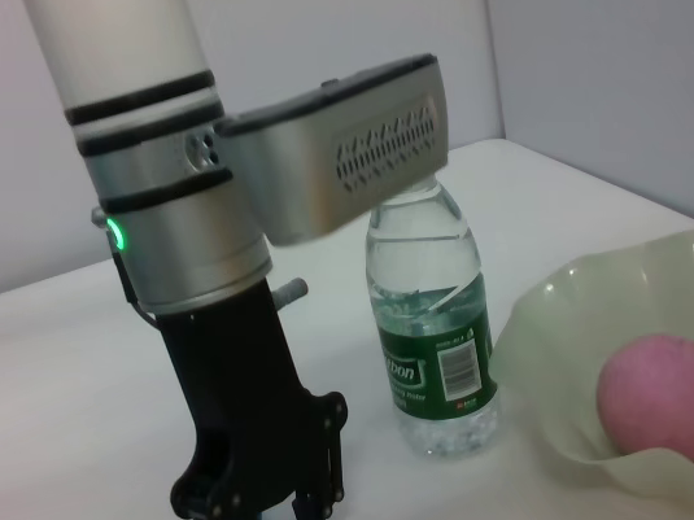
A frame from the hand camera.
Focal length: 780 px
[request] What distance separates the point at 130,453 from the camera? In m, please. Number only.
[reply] 0.493
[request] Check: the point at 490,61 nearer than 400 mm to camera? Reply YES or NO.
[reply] NO
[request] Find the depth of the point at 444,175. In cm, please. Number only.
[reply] 82.0
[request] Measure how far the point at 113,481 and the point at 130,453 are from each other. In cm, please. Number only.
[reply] 2.6
